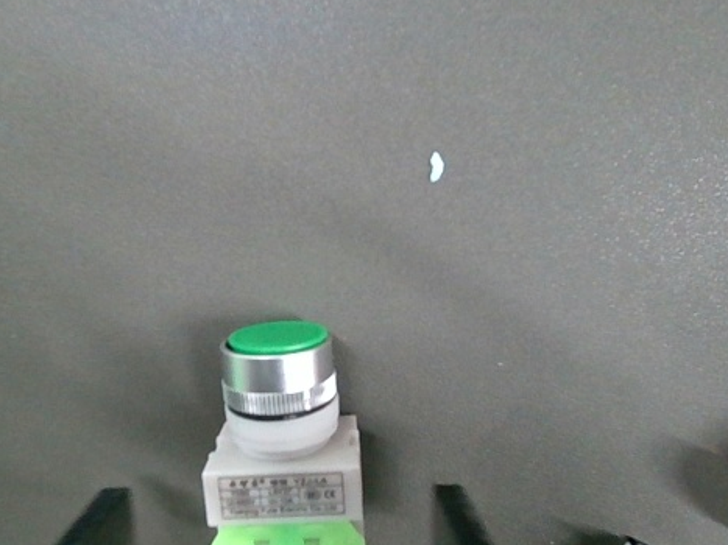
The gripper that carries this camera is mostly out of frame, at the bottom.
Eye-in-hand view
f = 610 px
The gripper is lined up with the green-capped whitish button at x=276, y=463 once it moves 0 millimetres left and 28 millimetres up.
Looking through the camera, the green-capped whitish button at x=276, y=463 is about 140 millimetres away.
